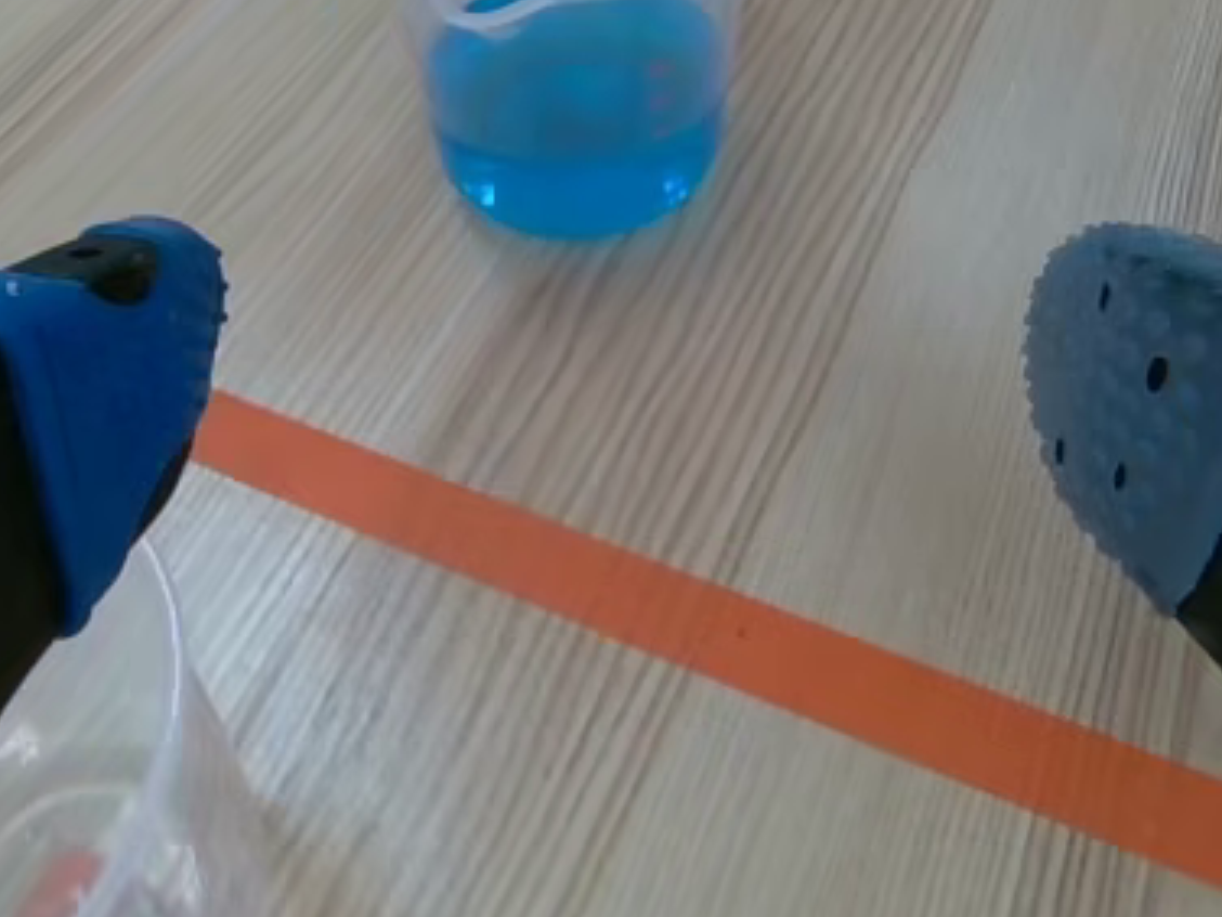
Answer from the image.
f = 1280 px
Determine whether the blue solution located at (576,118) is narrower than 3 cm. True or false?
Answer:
False.
